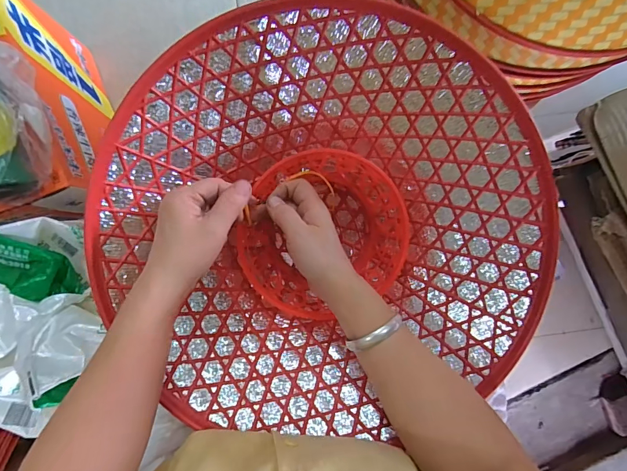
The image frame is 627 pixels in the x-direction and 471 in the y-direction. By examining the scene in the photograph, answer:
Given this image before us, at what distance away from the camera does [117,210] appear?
34.9 cm

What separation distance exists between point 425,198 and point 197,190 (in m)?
0.240

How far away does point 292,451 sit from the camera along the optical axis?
29.2cm

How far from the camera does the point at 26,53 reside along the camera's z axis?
0.673m

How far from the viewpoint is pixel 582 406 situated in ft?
3.625

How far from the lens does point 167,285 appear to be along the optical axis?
30.5cm

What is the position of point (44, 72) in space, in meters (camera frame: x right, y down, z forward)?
(-0.507, -0.307, 0.715)

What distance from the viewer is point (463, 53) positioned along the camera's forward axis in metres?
0.336

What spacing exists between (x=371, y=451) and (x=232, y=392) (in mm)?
153

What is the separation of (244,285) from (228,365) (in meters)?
0.087

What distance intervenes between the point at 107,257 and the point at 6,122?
39.6 centimetres

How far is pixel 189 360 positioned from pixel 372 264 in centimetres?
22.7

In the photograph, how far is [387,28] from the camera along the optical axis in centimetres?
33.8

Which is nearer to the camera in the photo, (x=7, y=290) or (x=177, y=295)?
(x=177, y=295)

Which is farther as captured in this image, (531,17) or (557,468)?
(557,468)

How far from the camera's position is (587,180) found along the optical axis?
0.856 feet

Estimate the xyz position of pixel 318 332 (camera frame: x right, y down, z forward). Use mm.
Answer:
(6, 110, 433)

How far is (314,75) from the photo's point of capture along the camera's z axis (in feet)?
1.218

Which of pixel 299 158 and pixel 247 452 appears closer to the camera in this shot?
pixel 247 452

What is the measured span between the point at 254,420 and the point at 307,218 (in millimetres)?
204

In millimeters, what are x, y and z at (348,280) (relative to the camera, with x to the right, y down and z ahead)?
(32, 41, 343)

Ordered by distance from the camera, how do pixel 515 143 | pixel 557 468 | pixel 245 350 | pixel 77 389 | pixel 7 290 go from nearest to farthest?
pixel 77 389, pixel 515 143, pixel 245 350, pixel 7 290, pixel 557 468

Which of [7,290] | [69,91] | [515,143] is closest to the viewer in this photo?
[515,143]
